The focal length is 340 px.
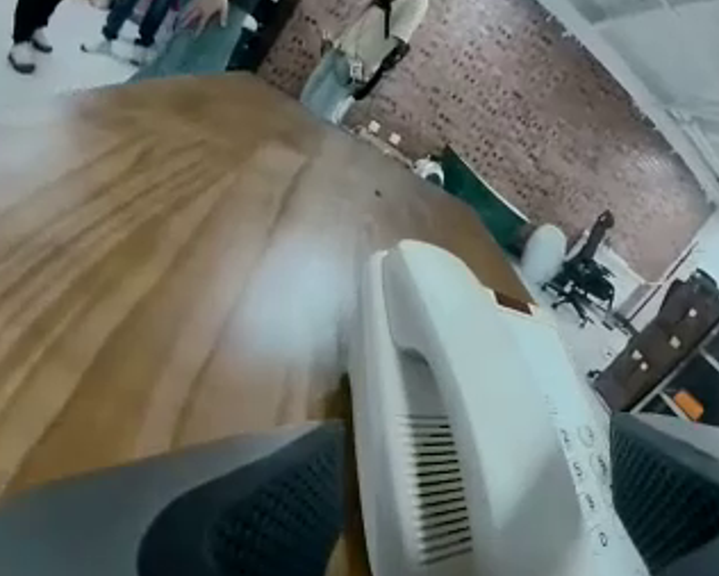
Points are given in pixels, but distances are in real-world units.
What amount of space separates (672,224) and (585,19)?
2.867 m

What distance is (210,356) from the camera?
0.565 feet

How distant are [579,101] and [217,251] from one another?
12.693ft

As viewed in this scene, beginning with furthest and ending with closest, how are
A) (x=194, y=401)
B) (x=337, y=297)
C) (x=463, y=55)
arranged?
(x=463, y=55), (x=337, y=297), (x=194, y=401)

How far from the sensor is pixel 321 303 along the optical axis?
242mm

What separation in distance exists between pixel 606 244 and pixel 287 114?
422.1 centimetres

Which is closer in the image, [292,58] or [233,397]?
[233,397]

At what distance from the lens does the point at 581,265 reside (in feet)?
9.163

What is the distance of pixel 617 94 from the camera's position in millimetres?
2564

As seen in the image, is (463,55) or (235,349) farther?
(463,55)

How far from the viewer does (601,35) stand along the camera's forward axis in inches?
90.34

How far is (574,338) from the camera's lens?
2.604m

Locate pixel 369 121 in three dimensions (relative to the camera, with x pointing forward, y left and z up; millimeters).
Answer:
(3270, -32, 1653)

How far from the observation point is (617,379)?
55.43 inches

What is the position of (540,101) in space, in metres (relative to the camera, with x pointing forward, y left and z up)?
(2.800, -1.726, 1.906)

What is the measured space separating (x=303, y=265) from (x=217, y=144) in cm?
17.9

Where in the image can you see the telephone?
(485, 511)

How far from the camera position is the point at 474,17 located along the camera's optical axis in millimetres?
2548
